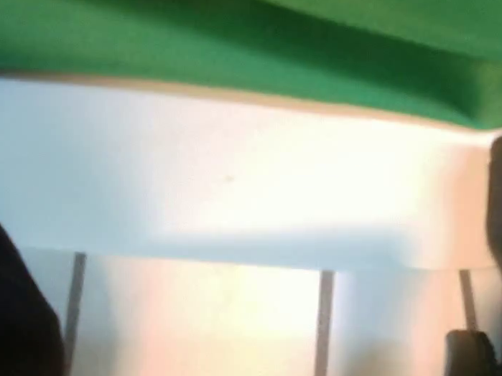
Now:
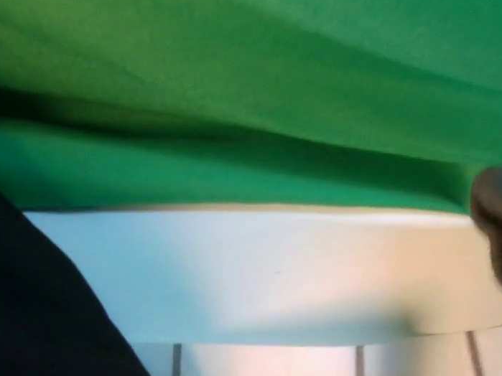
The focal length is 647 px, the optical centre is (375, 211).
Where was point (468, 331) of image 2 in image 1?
[462, 270]
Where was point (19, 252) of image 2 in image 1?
out of view
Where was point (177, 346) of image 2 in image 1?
[79, 255]
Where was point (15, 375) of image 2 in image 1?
out of view
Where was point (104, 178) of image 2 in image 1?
[1, 28]
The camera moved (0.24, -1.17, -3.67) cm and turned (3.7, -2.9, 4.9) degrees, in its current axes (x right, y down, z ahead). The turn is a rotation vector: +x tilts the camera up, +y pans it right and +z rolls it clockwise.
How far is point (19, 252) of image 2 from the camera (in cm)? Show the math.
In image 1: out of view, so can't triangulate
Estimated depth: about 13.6 cm
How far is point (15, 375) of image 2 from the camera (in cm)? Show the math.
In image 1: out of view, so can't triangulate
Estimated depth: about 11.5 cm
